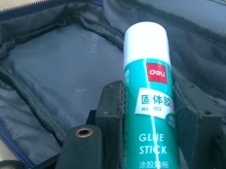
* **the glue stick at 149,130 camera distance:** 8 centimetres.
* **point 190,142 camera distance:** 7 centimetres.
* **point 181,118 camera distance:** 8 centimetres.
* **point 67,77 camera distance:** 18 centimetres.
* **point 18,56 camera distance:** 19 centimetres.
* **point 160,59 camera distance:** 10 centimetres.
